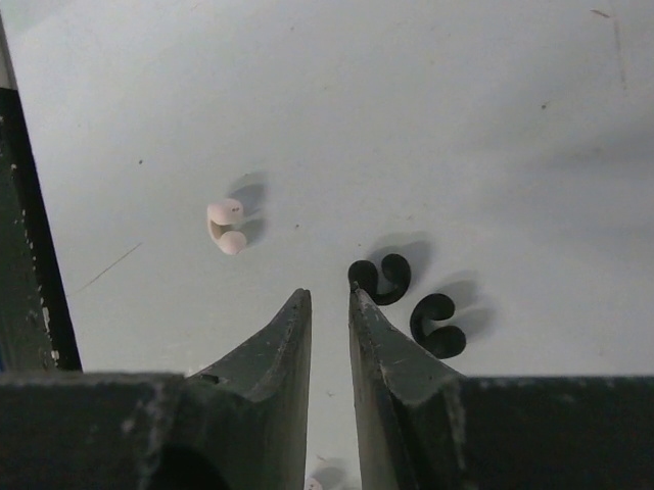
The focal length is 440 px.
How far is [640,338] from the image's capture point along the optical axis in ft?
0.530

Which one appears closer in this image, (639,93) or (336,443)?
(639,93)

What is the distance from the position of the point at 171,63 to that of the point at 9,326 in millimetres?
214

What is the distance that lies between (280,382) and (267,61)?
17.5cm

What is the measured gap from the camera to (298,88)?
202 mm

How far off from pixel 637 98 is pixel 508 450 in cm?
17.0

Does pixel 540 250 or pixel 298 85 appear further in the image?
pixel 298 85

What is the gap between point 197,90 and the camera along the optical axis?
0.731 feet

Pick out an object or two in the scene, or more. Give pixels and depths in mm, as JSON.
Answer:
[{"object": "rail", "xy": [7, 205], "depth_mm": 285}, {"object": "white earbud", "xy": [220, 225], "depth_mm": 224}]

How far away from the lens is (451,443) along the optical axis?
0.035 metres

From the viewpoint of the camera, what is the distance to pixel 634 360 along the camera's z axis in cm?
16.3

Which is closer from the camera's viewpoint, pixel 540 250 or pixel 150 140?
pixel 540 250

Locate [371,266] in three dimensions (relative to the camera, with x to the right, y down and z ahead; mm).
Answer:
(19, 10, 193)

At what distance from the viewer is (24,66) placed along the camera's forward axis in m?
0.269

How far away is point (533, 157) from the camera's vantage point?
16.8 cm

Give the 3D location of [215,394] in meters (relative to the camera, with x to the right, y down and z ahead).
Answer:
(-0.010, 0.013, 0.038)

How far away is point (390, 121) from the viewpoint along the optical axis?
0.188 meters

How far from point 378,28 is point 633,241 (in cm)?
13.1
